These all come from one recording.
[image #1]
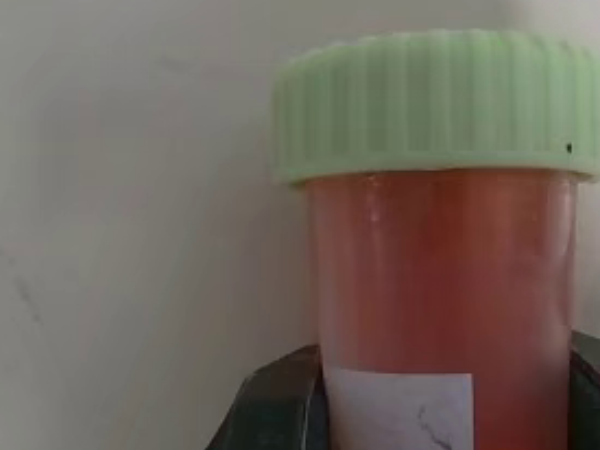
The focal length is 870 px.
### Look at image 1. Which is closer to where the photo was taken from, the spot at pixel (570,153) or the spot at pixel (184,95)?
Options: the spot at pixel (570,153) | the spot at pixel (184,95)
the spot at pixel (570,153)

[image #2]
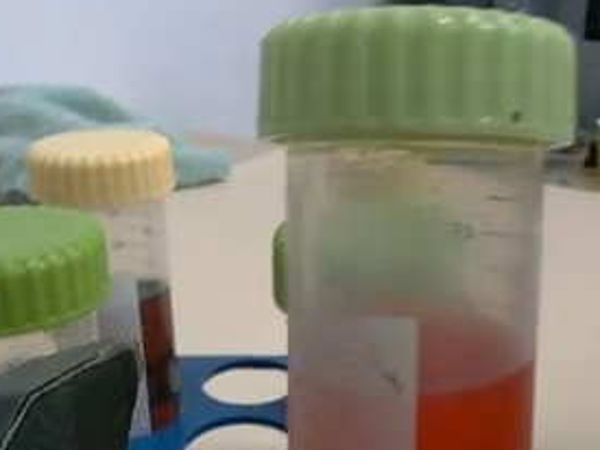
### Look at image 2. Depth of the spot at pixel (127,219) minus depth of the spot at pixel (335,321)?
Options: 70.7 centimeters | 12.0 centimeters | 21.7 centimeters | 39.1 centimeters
12.0 centimeters

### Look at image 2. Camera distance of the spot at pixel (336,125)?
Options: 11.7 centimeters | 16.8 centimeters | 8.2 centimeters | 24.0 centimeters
8.2 centimeters

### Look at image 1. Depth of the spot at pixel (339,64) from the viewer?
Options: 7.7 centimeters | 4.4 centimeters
7.7 centimeters

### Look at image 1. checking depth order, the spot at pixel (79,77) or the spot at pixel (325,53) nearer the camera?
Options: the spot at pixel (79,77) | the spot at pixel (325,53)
the spot at pixel (325,53)

